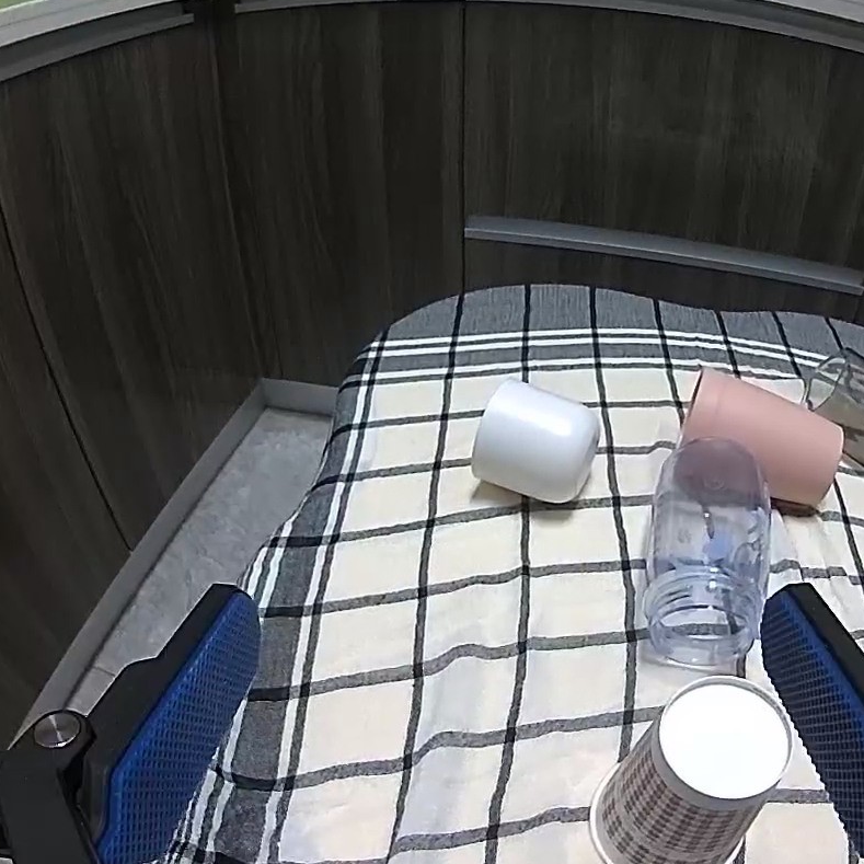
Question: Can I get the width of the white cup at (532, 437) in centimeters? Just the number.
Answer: 7.0

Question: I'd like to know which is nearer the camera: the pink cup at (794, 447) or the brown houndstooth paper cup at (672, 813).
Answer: brown houndstooth paper cup

